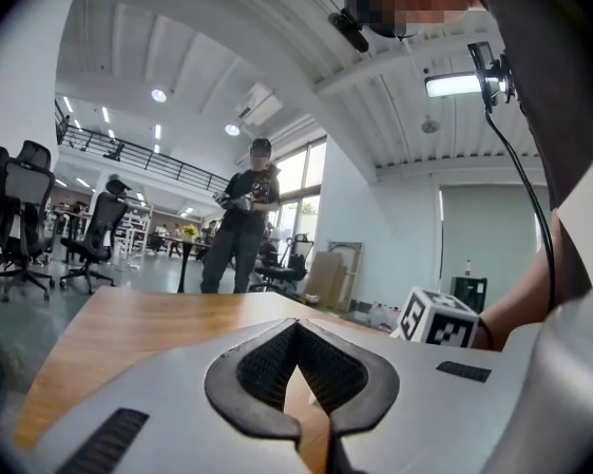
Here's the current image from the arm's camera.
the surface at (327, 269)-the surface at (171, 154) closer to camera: the surface at (327, 269)
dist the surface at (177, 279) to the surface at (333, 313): 2.75 meters
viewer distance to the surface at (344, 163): 3.19 meters
